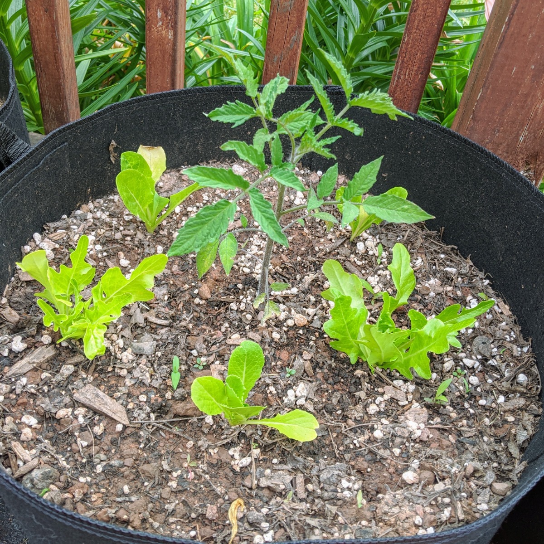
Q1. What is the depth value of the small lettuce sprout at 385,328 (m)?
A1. In this image, the depth of the small lettuce sprout at 385,328 is roughly 0.605 metres.

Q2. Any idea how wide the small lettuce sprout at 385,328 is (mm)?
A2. The small lettuce sprout at 385,328 is approximately 110 millimetres in width.

